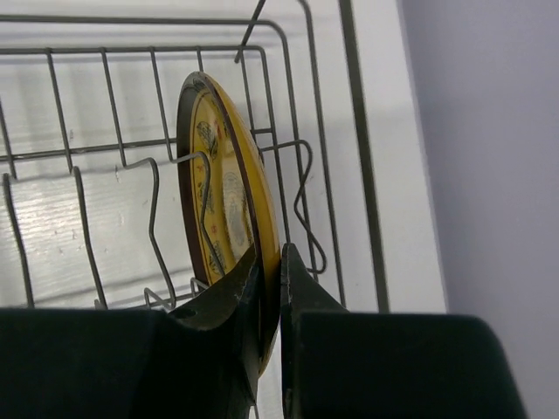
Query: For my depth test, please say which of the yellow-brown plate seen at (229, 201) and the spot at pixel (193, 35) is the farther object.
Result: spot at pixel (193, 35)
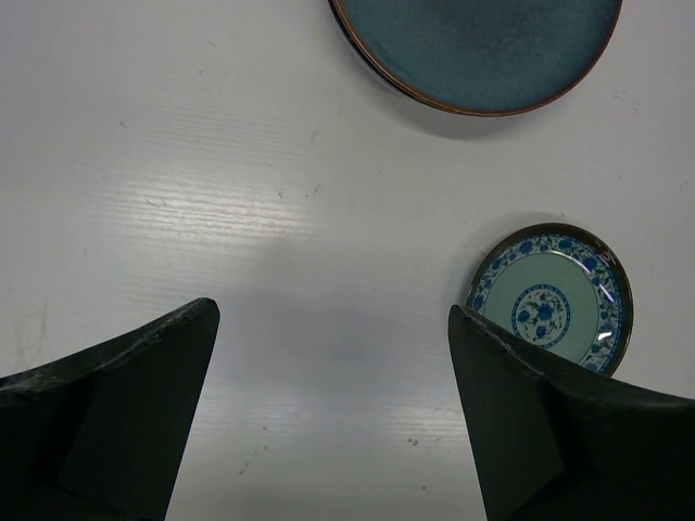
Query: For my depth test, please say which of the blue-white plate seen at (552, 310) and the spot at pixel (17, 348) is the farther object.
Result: blue-white plate seen at (552, 310)
